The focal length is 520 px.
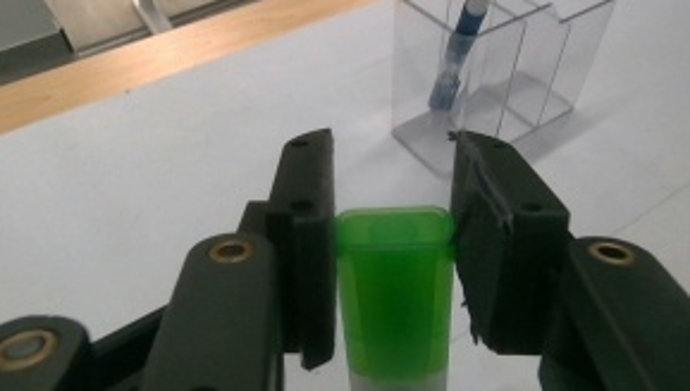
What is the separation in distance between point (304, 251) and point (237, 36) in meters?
0.441

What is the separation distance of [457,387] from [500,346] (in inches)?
6.48

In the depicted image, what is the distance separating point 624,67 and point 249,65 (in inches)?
11.59

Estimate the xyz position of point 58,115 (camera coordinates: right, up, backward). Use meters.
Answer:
(-0.209, 0.058, -0.385)

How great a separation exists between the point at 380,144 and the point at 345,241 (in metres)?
0.261

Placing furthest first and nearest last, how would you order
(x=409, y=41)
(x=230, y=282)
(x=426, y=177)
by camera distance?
1. (x=426, y=177)
2. (x=409, y=41)
3. (x=230, y=282)

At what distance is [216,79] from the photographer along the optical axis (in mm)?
407

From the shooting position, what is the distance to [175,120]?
0.377 metres

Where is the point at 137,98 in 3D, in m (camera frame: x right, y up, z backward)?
(-0.155, 0.072, -0.395)

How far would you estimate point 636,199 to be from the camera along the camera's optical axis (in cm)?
31.3

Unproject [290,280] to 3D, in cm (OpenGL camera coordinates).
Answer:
(-0.9, -1.4, -8.5)

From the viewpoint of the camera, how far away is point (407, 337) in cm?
10.6

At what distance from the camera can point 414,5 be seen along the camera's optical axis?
0.278 m

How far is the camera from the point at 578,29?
306 mm

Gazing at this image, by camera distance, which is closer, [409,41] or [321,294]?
[321,294]

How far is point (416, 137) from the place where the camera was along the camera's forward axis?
33.2 cm

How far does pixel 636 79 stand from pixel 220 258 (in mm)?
410

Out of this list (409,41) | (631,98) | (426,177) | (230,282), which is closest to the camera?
(230,282)

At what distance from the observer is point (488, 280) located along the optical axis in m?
0.088

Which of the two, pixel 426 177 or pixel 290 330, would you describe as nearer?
pixel 290 330

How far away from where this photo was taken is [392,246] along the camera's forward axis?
0.098 metres

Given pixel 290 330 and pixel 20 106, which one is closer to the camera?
pixel 290 330

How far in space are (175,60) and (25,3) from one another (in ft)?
4.195
